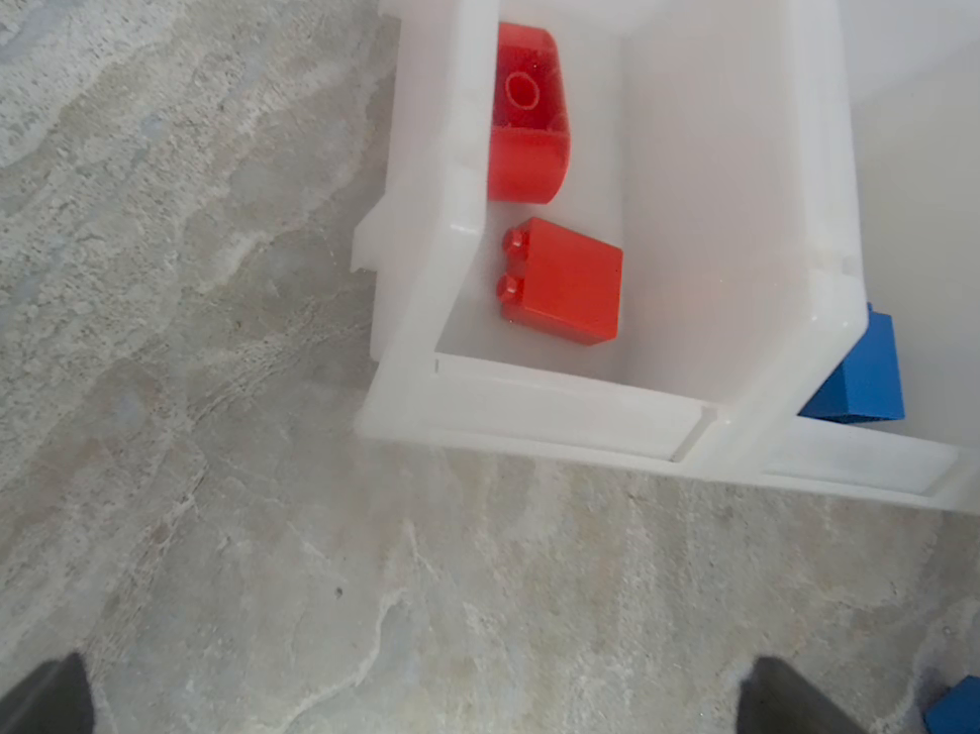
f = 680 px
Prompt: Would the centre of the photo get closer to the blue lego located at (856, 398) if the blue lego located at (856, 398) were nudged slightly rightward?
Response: no

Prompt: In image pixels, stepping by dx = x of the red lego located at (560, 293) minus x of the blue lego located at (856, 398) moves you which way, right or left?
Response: left

